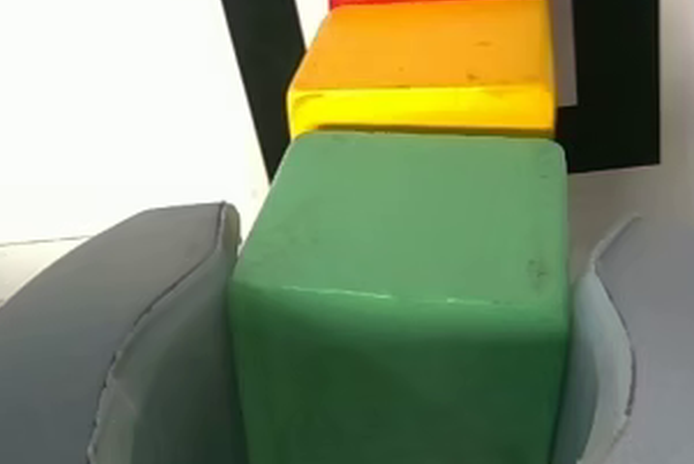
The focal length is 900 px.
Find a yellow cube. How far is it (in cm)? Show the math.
Pixel: (462, 65)
Opposite edges: (300, 65), (552, 65)
Size in pixels = 552 - 300 = 252 px
Actual size ~ 3.9 cm
Distance = focal length * actual size / size in pixels = 900 * 3.9 / 252 = 13.9 cm
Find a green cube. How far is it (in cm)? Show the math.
Pixel: (400, 278)
Opposite edges: (232, 321), (568, 336)
Size in pixels = sqrt((568 - 232)**2 + (336 - 321)**2) = 336 px
Actual size ~ 3.8 cm
Distance = focal length * actual size / size in pixels = 900 * 3.8 / 336 = 10.2 cm
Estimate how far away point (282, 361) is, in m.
0.110
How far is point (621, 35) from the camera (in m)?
0.201
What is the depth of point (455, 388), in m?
0.105
